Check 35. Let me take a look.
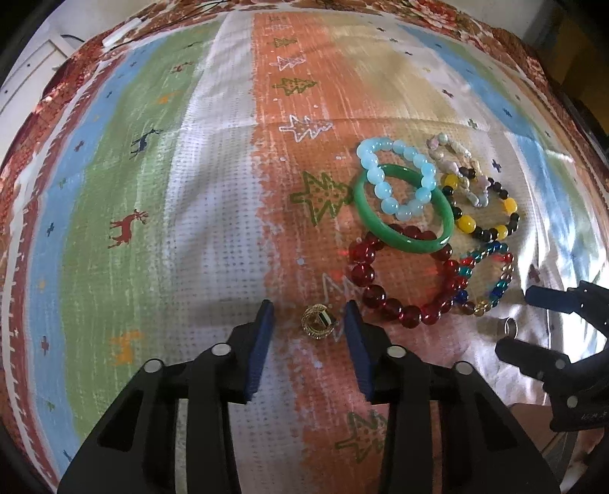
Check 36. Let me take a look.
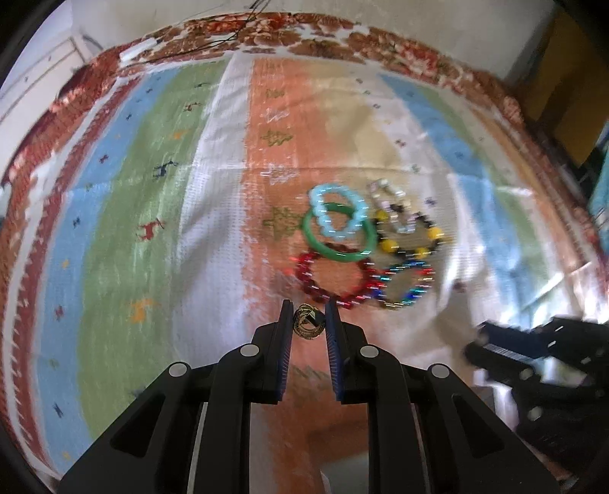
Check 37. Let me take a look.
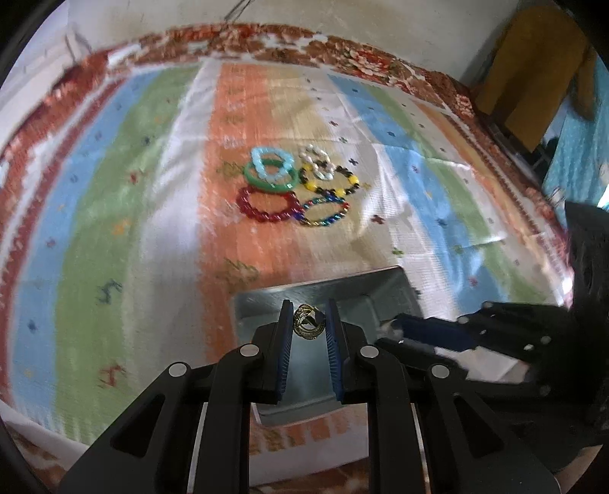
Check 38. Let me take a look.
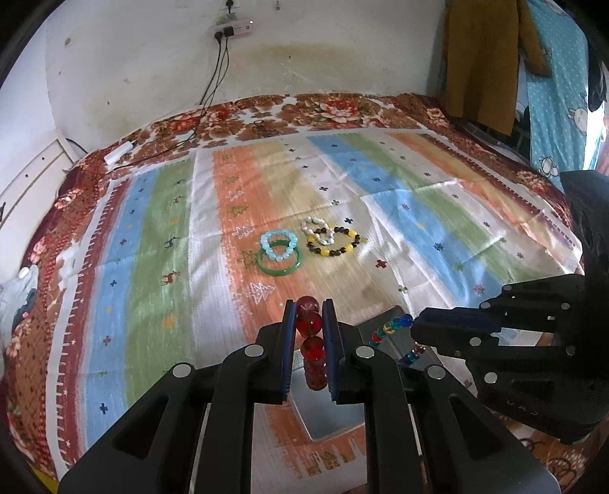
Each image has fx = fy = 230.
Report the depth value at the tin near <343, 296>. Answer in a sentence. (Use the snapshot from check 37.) Along the camera's viewing axis, the tin near <343, 296> is 21.4 centimeters out.
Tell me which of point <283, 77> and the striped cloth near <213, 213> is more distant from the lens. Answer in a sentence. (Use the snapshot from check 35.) Given point <283, 77> and the striped cloth near <213, 213>, the farther one from the lens is point <283, 77>.
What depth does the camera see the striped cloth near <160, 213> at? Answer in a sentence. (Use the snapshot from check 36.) The camera is separated from the striped cloth near <160, 213> by 20.7 centimeters.
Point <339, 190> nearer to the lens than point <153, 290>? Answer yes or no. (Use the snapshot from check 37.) No.
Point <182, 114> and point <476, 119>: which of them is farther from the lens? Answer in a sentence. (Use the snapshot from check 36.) Between point <182, 114> and point <476, 119>, the more distant from the lens is point <476, 119>.
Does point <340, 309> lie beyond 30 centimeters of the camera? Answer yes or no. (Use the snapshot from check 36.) No.
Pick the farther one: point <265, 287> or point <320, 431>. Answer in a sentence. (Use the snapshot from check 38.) Of point <265, 287> and point <320, 431>, the more distant from the viewpoint is point <265, 287>.
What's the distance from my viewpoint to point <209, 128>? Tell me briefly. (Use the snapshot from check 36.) The distance from the camera to point <209, 128> is 27.7 centimeters.
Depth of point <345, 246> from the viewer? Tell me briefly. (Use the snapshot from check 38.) The camera sees point <345, 246> at a depth of 38.4 centimeters.
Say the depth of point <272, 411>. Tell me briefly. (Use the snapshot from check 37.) The camera is separated from point <272, 411> by 16.3 centimeters.
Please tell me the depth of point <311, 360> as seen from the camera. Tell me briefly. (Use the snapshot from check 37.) Point <311, 360> has a depth from the camera of 19.5 centimeters.
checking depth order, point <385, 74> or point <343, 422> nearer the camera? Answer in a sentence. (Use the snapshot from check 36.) Of the two, point <385, 74> and point <343, 422>, the one nearest the camera is point <343, 422>.
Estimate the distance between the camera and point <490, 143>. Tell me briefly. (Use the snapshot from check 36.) Along the camera's viewing axis, point <490, 143> is 43.5 centimeters out.
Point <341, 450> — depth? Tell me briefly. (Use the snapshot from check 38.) The z-distance from the camera to point <341, 450> is 17.8 centimeters.
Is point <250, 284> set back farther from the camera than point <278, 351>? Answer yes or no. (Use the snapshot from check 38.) Yes.
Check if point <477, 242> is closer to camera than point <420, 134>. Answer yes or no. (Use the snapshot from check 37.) Yes.
